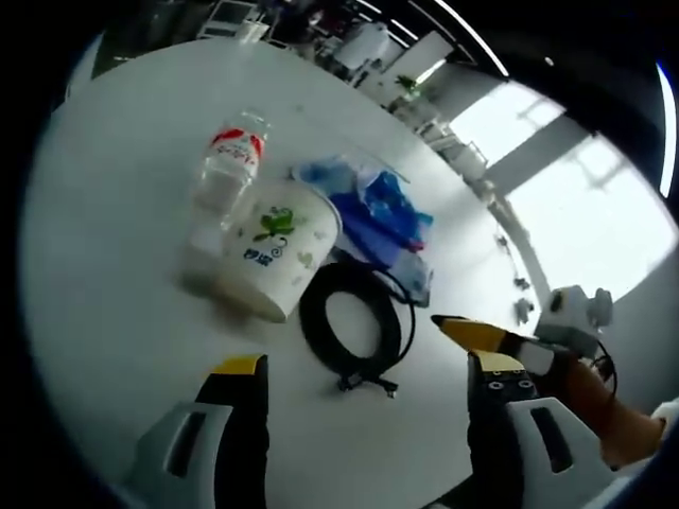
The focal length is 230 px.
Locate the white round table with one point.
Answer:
(117, 159)

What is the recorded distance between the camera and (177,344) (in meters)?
0.100

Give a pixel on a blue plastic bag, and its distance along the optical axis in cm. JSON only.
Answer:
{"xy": [377, 212], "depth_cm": 27.5}

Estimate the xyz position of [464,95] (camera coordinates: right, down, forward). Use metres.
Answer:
(2.146, -3.492, 3.427)

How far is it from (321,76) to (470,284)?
0.816 m

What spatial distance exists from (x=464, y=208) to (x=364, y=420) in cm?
78.2

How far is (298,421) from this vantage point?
12.6 centimetres

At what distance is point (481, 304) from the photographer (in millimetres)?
430

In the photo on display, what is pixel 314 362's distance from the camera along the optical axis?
6.27 inches

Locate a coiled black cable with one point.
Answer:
(355, 323)

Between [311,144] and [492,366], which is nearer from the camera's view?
[492,366]

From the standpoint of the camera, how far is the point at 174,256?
0.122 m

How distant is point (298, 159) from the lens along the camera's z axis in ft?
0.880

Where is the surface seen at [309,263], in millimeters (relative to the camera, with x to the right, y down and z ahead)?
(-33, 1, 139)

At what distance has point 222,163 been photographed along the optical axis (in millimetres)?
125

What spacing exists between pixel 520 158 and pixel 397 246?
318.6cm

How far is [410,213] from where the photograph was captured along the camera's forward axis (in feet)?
1.053

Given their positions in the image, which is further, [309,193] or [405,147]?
[405,147]

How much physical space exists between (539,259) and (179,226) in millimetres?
2657

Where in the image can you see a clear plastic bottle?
(218, 175)

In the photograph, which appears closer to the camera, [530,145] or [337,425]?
[337,425]

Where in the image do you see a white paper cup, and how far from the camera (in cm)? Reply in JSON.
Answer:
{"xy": [274, 246], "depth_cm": 12.0}
